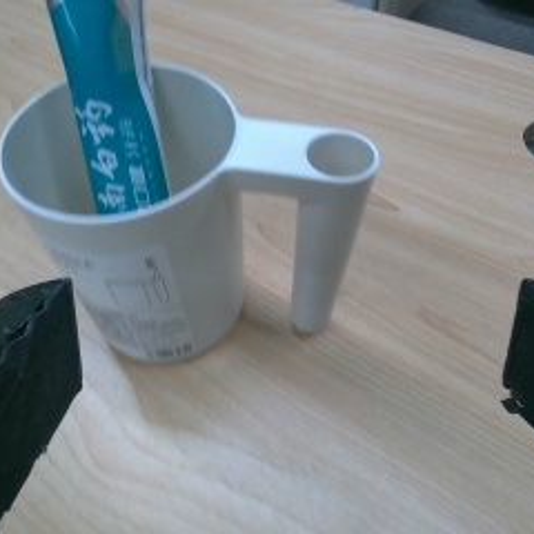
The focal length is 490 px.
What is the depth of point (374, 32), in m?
0.365
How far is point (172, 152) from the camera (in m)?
0.197
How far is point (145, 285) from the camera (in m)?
0.154
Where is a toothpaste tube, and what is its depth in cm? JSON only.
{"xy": [107, 101], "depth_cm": 14.3}
